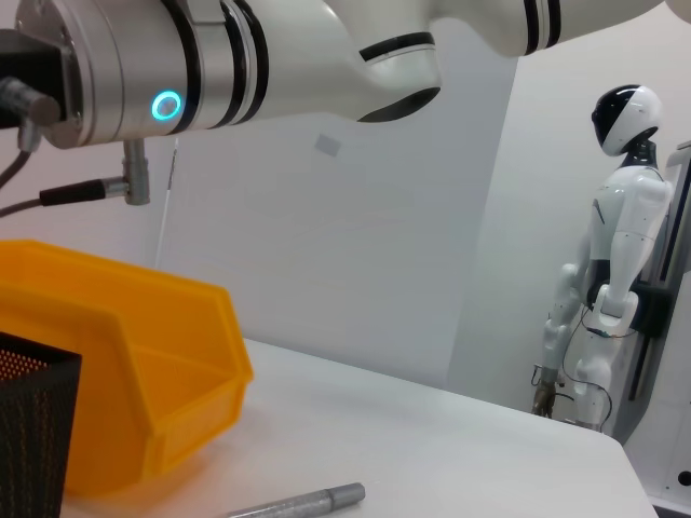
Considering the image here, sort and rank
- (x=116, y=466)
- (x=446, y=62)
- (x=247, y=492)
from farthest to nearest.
(x=446, y=62), (x=247, y=492), (x=116, y=466)

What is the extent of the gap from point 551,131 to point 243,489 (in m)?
2.183

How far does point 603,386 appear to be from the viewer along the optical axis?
1676mm

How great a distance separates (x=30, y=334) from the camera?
39.0cm

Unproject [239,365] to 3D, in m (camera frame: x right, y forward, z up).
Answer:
(-0.074, 0.490, -0.077)

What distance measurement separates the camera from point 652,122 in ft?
6.194

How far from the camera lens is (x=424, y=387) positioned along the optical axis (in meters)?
0.768

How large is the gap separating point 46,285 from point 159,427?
21.9cm

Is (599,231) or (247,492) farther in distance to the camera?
(599,231)

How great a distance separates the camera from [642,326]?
1.825 meters

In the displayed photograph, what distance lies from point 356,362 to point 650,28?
204.3 cm

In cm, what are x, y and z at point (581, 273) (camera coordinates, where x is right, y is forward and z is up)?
(77.1, 210.1, -3.8)

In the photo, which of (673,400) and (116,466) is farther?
(673,400)

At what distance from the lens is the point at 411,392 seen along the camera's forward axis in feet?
2.426

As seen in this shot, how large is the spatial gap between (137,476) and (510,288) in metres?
2.206

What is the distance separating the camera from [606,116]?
194.1 cm

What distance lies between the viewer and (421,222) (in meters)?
0.794

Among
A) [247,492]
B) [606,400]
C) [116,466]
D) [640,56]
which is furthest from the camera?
[640,56]

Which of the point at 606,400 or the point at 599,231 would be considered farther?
the point at 599,231

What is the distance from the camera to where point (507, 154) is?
2397mm

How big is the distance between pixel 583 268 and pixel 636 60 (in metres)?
0.803

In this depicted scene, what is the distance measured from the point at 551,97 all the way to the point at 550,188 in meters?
0.321

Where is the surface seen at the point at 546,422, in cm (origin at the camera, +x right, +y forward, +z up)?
(23.0, 73.1, -17.8)
